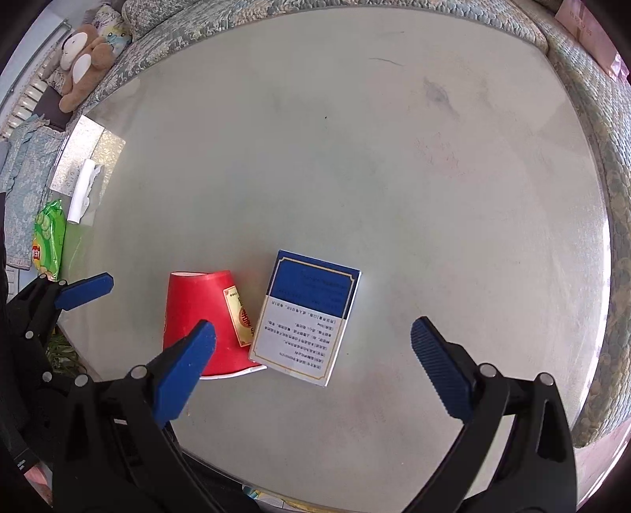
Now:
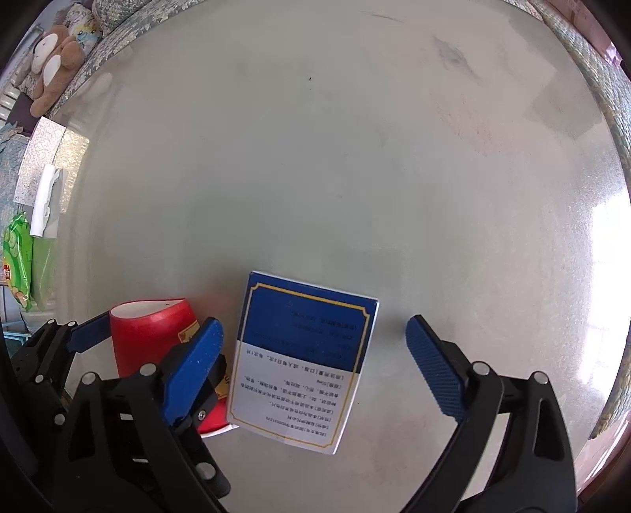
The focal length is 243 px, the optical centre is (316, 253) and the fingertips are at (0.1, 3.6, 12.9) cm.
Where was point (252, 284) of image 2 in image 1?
[279, 257]
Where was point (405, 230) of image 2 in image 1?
[384, 228]
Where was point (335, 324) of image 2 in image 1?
[331, 284]
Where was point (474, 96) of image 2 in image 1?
[449, 131]
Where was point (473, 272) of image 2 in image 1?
[433, 259]
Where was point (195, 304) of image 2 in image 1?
[232, 275]
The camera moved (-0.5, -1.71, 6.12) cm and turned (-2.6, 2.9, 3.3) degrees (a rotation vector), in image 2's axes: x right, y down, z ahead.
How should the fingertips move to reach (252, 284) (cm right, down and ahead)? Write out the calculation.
Same point in image 1: (279, 257)
Lens distortion: small
Without the rotation = (279, 257) rotated by (2.6, -2.9, -3.3) degrees = (266, 248)
Parallax in y = 248 - 284 = -36 px
Pixels from centre = 248 - 253 = -5 px
Depth = (focal length * move down - pixels from centre * move ahead) / parallax = (243 * (-1.71) - (-5) * 6.12) / (-36) = (-415.53 - (-30.6)) / (-36) = -384.93 / (-36) = 10.7 cm
Right of the camera = (x - centre x) * depth / focal length = (252 - 316) * 10.7 / 243 = -2.8 cm
Down from the camera = (y - centre y) * depth / focal length = (284 - 253) * 10.7 / 243 = 1.4 cm
Offset = (right, down, depth) - fingertips = (-2.8, 1.4, 10.7) - (0.1, 3.6, 12.9) = (-2.9, -2.2, -2.2) cm
Between the fingers? no
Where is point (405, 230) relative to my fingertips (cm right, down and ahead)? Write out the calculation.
Same point in image 1: (384, 228)
Lens distortion: small
Without the rotation = (384, 228) rotated by (2.6, -2.9, -3.3) degrees = (369, 214)
Parallax in x = 369 - 405 = -36 px
Pixels from centre = 369 - 316 = 53 px
Depth = (focal length * move right - pixels from centre * move ahead) / parallax = (243 * (-0.5) - 53 * 6.12) / (-36) = (-121.5 - 324.36) / (-36) = -445.86 / (-36) = 12.4 cm
Right of the camera: about 4.8 cm
Down from the camera: about -1.2 cm
Offset = (right, down, depth) - fingertips = (4.8, -1.2, 12.4) - (0.1, 3.6, 12.9) = (4.7, -4.8, -0.5) cm
Between the fingers? no
